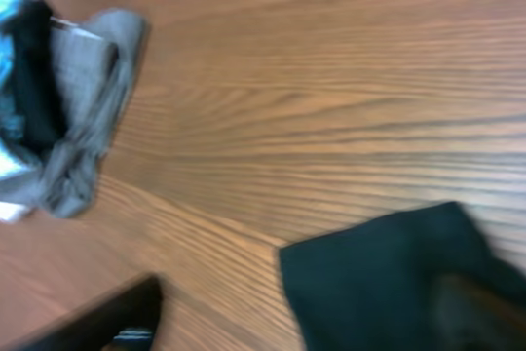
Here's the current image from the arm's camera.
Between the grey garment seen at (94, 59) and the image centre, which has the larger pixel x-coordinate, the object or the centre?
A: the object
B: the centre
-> B: the centre
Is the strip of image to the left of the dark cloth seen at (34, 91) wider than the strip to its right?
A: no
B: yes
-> A: no
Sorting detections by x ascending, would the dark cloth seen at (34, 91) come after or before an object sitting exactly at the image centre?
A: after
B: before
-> B: before
